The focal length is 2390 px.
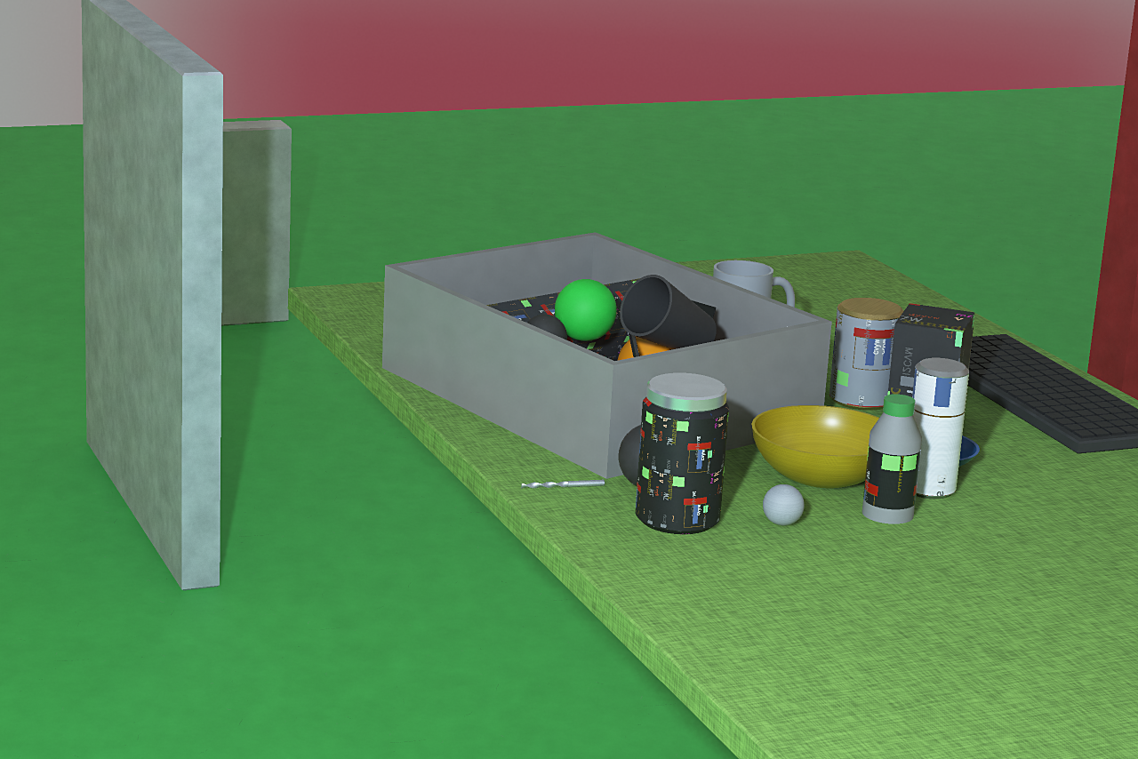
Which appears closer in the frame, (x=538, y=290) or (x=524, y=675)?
(x=538, y=290)

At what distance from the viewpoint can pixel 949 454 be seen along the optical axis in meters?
2.375

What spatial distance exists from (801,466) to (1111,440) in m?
0.397

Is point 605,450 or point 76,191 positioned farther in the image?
point 76,191

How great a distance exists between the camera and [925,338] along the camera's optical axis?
2529 mm

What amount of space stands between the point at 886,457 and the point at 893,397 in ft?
0.192

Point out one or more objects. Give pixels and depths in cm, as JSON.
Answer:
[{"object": "keyboard", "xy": [1051, 396], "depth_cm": 266.5}, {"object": "cup", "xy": [664, 315], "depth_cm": 256.2}]

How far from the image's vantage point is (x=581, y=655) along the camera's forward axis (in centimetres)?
363.5

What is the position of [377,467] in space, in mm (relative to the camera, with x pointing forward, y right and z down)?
(4343, -348, 161)

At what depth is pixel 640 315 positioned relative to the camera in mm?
2541

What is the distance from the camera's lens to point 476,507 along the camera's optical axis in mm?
4187

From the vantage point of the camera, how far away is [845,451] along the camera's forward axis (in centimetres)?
247.3

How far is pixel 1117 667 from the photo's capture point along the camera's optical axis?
203.5 centimetres

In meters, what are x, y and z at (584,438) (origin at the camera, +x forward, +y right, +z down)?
(2.415, 0.016, 0.060)

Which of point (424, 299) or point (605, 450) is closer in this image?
point (605, 450)

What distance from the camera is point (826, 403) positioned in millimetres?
2656

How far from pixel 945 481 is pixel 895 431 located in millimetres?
118

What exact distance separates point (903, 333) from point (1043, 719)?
2.242 feet
